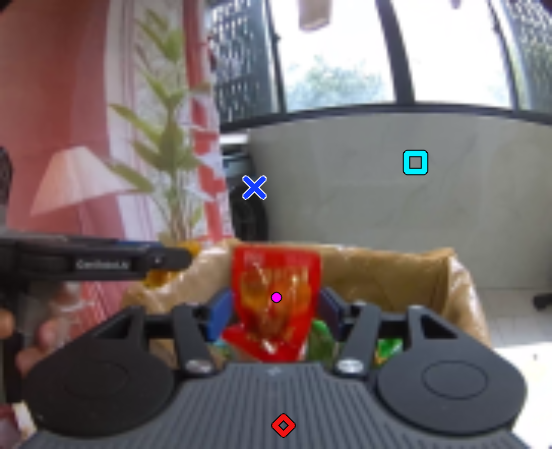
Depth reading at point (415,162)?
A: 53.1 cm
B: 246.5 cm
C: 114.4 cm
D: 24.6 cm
C

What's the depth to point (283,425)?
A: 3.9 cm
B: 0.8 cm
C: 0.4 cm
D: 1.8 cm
A

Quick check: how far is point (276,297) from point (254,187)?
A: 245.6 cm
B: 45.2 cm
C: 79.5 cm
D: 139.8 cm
D

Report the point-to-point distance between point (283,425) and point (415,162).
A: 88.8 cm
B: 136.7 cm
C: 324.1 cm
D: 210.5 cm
B

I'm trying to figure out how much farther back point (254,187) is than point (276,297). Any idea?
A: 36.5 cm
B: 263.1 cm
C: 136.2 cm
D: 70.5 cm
C

